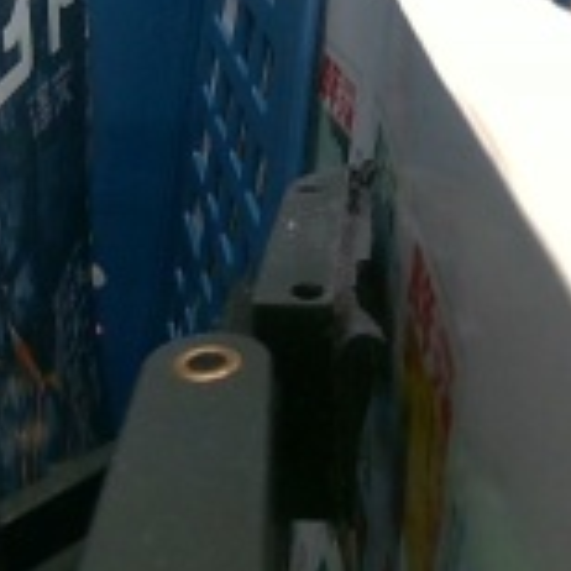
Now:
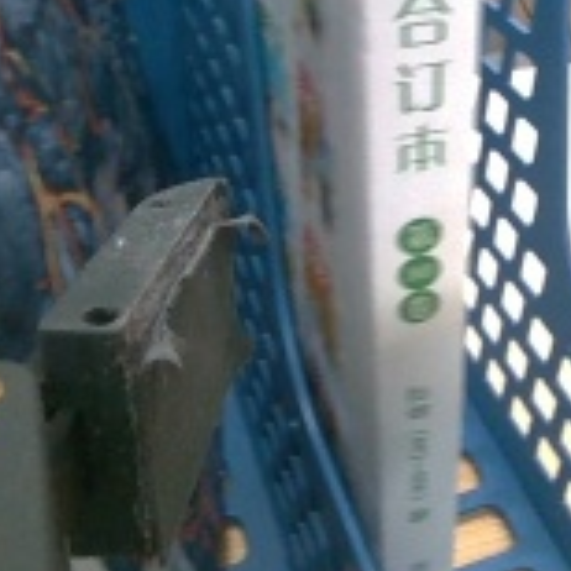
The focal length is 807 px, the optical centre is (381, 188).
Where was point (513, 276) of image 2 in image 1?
out of view
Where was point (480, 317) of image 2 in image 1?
out of view
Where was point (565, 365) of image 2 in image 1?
out of view
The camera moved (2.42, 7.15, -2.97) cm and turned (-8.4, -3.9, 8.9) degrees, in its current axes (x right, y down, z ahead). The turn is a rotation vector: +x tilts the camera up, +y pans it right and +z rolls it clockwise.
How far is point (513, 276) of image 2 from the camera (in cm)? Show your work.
Match in image 1: out of view, so can't triangulate
Depth ≈ 25.6 cm
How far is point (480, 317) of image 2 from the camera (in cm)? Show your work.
Match in image 1: out of view, so can't triangulate
Depth ≈ 28.2 cm
